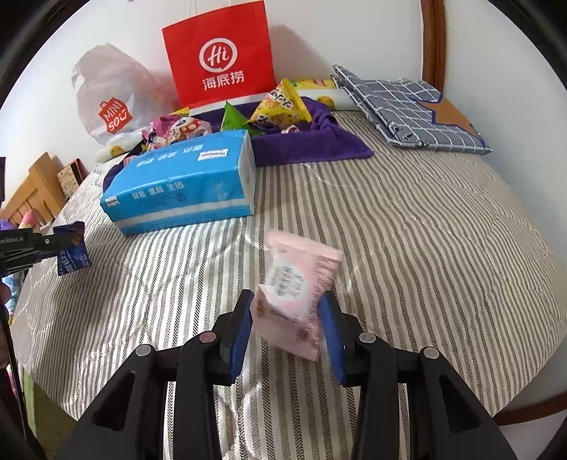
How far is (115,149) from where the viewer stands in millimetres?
367

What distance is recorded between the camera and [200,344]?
2.64 inches

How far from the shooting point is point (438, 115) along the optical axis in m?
0.311

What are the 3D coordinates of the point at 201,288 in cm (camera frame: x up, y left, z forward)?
(-3.5, 6.4, 14.9)

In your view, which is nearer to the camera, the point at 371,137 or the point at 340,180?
the point at 340,180

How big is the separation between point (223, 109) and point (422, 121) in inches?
14.64

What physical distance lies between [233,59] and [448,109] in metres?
0.471

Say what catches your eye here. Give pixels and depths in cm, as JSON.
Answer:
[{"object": "striped bed", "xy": [442, 247], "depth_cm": 15.2}, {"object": "pink snack packet", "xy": [296, 283], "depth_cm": 10.3}]

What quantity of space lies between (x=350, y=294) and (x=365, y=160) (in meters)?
0.182

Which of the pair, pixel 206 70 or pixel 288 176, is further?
pixel 206 70

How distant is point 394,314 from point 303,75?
0.596 metres

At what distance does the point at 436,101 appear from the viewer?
0.332 meters

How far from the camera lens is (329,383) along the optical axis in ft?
0.338

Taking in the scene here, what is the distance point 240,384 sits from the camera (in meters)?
0.105

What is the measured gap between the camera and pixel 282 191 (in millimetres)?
215

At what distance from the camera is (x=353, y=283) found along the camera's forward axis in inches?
5.61

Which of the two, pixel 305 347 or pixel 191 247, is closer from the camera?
pixel 305 347

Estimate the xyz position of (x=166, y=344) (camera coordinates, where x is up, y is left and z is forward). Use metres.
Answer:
(-0.072, 0.084, 0.121)
